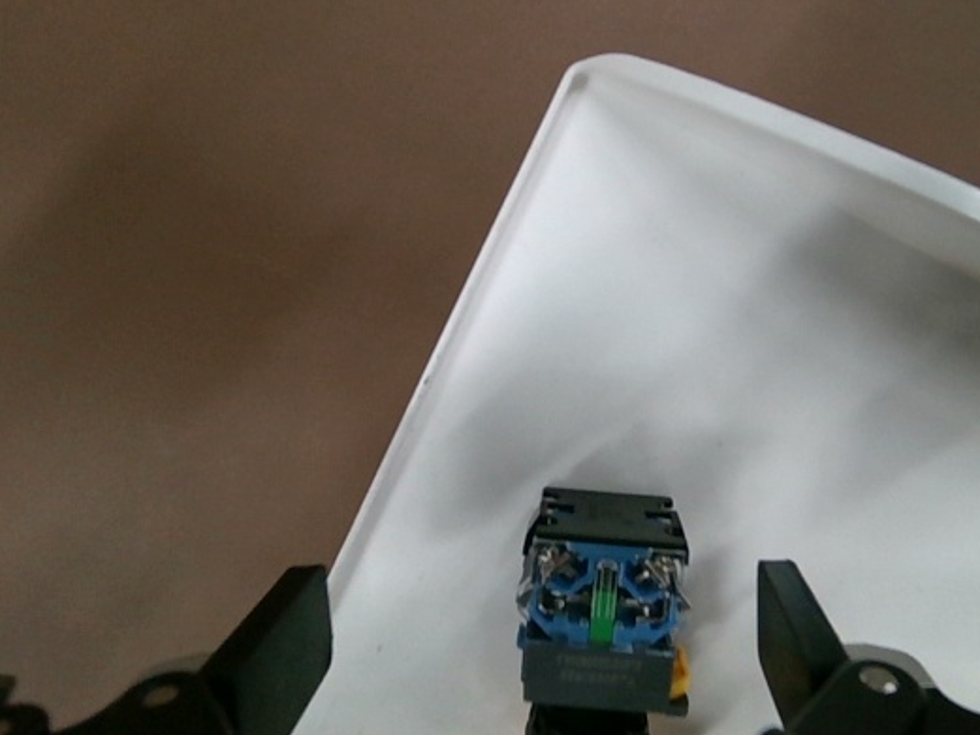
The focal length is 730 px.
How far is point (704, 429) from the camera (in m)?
0.180
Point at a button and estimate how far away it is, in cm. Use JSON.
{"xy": [606, 619], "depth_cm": 15.6}
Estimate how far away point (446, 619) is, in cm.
19.0
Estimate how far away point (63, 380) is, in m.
0.389
